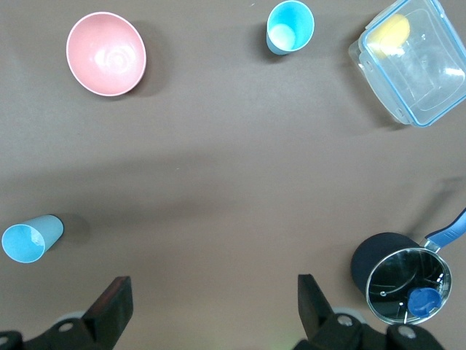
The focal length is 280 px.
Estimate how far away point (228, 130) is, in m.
0.563
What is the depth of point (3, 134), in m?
0.555
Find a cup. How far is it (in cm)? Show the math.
Location: (26, 240)
Endpoints: (27, 220), (40, 257)
Size in the image = √((40 − 27)² + (257 − 220)²) = 39 px
True size ≈ 7.6 cm
Distance from the camera = focal length × true size / size in the image = 280 × 7.6 / 39 = 54.6 cm
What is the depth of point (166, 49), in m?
0.528
